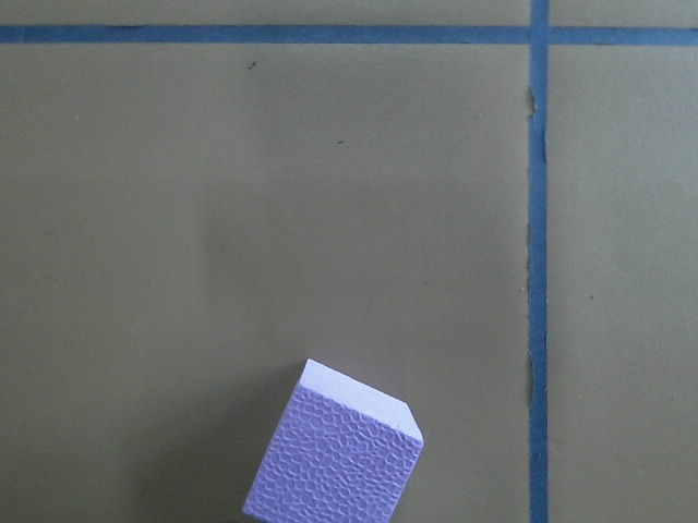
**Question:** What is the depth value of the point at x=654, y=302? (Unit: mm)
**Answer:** 278 mm

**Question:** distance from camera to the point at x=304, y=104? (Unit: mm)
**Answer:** 278 mm

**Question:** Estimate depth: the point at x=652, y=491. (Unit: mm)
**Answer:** 277 mm

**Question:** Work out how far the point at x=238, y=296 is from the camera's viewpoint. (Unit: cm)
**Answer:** 27.7 cm

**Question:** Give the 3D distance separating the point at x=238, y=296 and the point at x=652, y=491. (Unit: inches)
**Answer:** 10.0 in

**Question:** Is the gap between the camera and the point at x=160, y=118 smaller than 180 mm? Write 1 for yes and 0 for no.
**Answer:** 0

